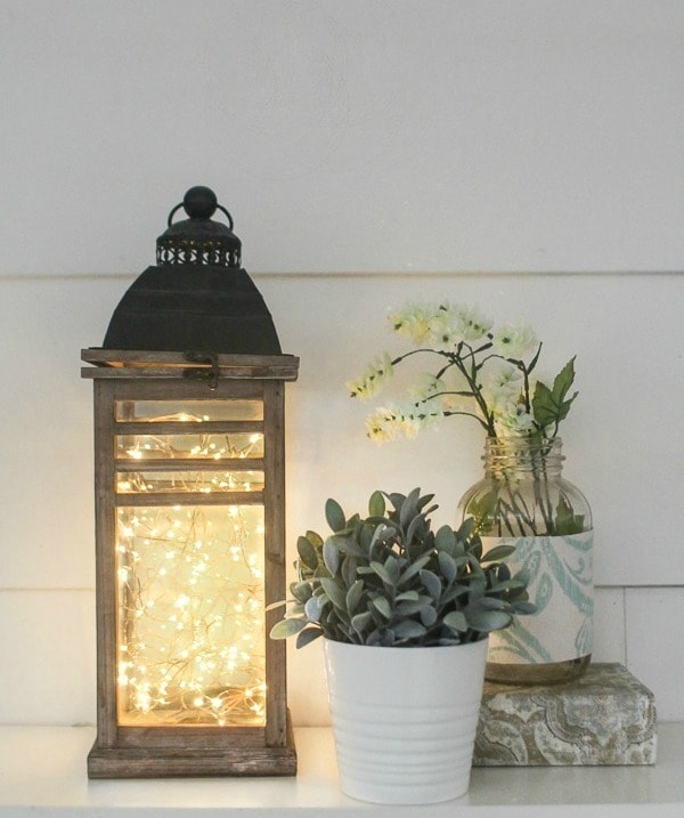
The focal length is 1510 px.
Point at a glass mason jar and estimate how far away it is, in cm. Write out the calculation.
Pixel: (538, 556)
Endpoints: (520, 437), (554, 681)
Span in the image = √((554 − 520)² + (681 − 437)²) = 246 px
Physical span ≈ 17.5 cm
Depth = focal length × physical span ÷ span in the image = 1510 × 17.5 ÷ 246 = 107.4 cm
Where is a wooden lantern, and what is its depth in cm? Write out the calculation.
Pixel: (192, 531)
Endpoints: (192, 772), (196, 188)
Span in the image = √((196 − 192)² + (772 − 188)²) = 584 px
Physical span ≈ 40.0 cm
Depth = focal length × physical span ÷ span in the image = 1510 × 40.0 ÷ 584 = 103.4 cm
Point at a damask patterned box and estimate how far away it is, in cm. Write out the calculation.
Pixel: (569, 721)
Endpoints: (478, 730), (653, 714)
Span in the image = √((653 − 478)² + (730 − 714)²) = 176 px
Physical span ≈ 12.2 cm
Depth = focal length × physical span ÷ span in the image = 1510 × 12.2 ÷ 176 = 104.7 cm
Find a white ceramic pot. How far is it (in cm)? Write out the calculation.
Pixel: (405, 719)
Endpoints: (402, 803), (406, 648)
Span in the image = √((406 − 402)² + (803 − 648)²) = 155 px
Physical span ≈ 10.1 cm
Depth = focal length × physical span ÷ span in the image = 1510 × 10.1 ÷ 155 = 98.4 cm
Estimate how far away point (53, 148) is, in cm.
118.8
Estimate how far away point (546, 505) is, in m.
1.082
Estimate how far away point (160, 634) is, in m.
1.032
